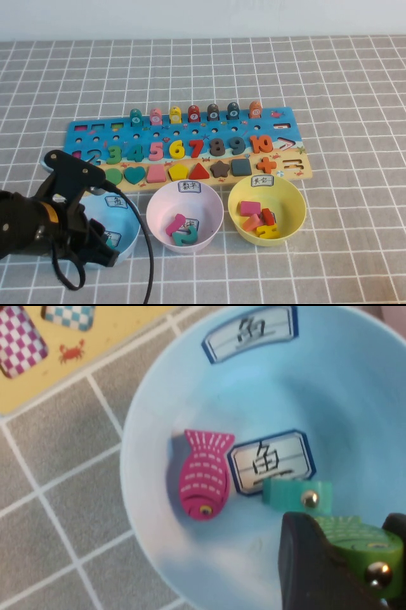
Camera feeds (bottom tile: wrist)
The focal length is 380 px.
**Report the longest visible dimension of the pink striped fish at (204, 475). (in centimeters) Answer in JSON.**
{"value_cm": 3.9}

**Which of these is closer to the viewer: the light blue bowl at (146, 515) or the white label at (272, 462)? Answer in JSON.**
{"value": "light blue bowl"}

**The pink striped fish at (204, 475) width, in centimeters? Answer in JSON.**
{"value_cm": 2.2}

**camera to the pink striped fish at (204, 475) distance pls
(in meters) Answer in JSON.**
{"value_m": 0.168}

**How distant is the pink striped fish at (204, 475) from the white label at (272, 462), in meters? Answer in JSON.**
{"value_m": 0.034}

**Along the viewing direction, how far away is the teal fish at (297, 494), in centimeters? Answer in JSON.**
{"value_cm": 15.8}

